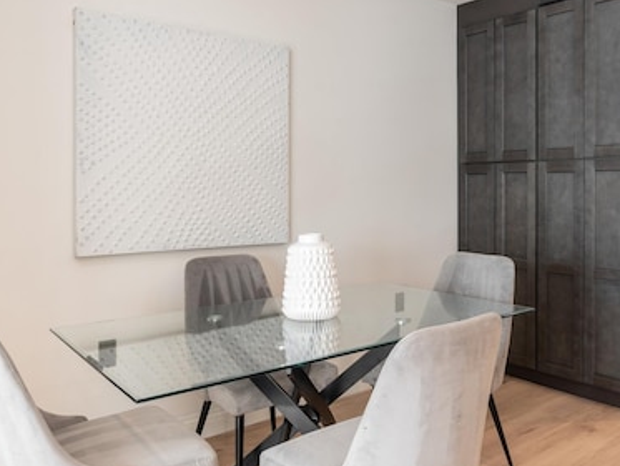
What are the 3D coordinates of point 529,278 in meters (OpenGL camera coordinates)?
(1.36, -0.28, -3.60)

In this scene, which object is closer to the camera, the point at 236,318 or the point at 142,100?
the point at 236,318

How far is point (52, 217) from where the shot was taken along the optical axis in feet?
8.62

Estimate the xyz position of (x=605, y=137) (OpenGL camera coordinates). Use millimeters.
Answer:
(1629, 526, -3131)

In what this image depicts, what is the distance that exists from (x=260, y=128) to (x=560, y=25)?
1.86m

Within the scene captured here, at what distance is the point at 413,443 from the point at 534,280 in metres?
2.49

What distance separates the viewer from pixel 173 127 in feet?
9.42

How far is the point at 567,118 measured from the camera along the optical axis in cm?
333

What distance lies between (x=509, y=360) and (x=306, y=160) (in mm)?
1836

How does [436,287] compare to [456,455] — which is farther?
[436,287]

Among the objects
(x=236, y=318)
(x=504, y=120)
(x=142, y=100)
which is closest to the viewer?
(x=236, y=318)

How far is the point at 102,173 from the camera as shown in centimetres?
271

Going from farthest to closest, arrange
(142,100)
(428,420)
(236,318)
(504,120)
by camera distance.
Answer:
1. (504,120)
2. (142,100)
3. (236,318)
4. (428,420)

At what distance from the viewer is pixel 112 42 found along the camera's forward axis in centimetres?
270

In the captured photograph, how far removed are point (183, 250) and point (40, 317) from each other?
65 centimetres

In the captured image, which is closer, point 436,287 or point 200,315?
point 200,315

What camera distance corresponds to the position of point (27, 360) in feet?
8.58

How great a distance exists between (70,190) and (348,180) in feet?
4.89

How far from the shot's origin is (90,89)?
8.75 ft

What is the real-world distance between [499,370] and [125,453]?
1502mm

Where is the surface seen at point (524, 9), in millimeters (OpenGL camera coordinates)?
(1325, 1385, -3542)

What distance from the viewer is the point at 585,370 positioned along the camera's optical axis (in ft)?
10.8

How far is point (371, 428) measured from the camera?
4.51ft
